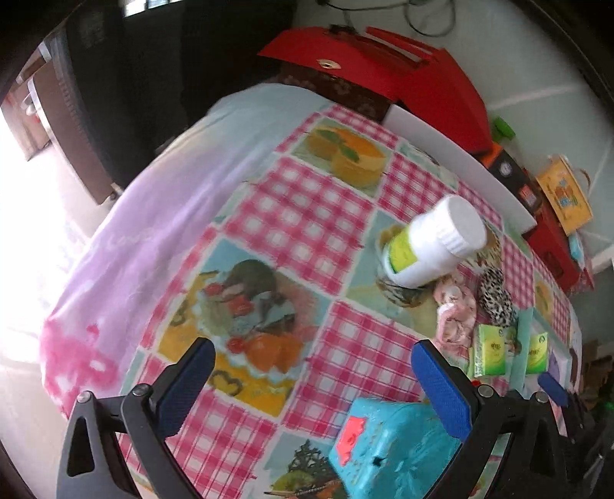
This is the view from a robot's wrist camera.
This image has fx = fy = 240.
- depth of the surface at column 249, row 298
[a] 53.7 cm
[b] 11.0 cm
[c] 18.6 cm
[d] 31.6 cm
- [c] 18.6 cm
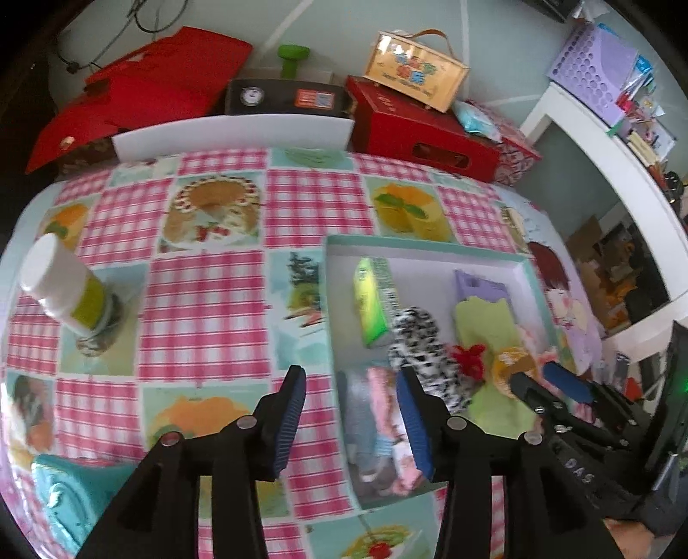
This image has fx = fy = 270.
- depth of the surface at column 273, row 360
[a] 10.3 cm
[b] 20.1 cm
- [b] 20.1 cm
